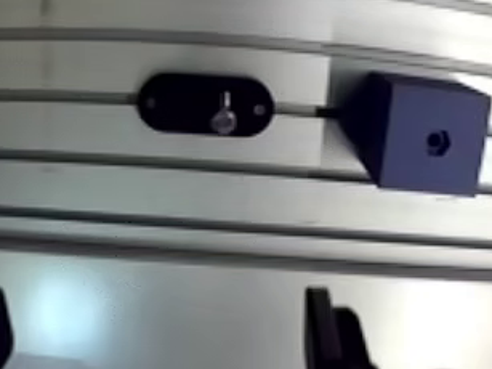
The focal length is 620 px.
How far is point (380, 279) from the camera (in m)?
0.515
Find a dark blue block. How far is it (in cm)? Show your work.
Location: (412, 119)
Endpoints: (406, 188), (419, 79)
Span in the image = √((419 - 406)² + (188 - 79)²) = 110 px
True span ≈ 7.6 cm
Distance from the camera = focal length × true span / span in the image = 620 × 7.6 / 110 = 42.8 cm
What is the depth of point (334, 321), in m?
0.146
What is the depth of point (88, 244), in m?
0.505
